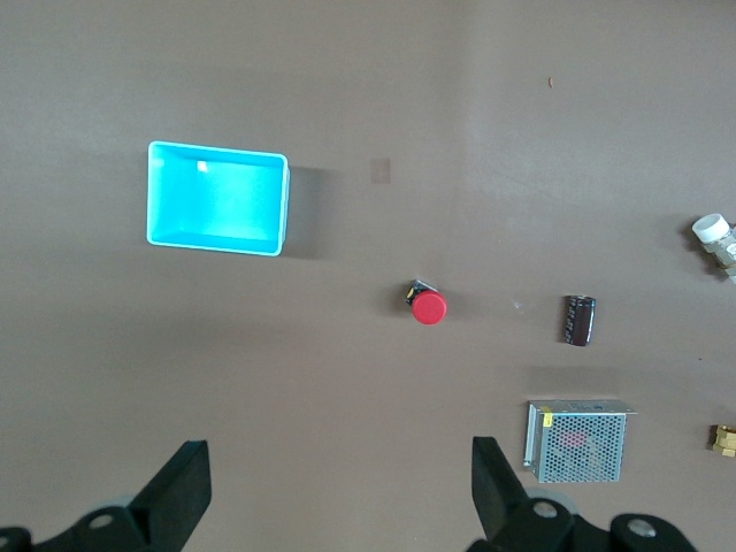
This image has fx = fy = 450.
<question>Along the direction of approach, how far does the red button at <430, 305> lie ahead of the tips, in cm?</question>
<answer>33.8</answer>
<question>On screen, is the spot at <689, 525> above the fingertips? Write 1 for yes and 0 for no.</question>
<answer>0</answer>
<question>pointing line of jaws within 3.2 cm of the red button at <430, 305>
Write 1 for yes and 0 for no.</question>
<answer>0</answer>
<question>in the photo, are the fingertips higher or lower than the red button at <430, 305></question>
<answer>lower</answer>
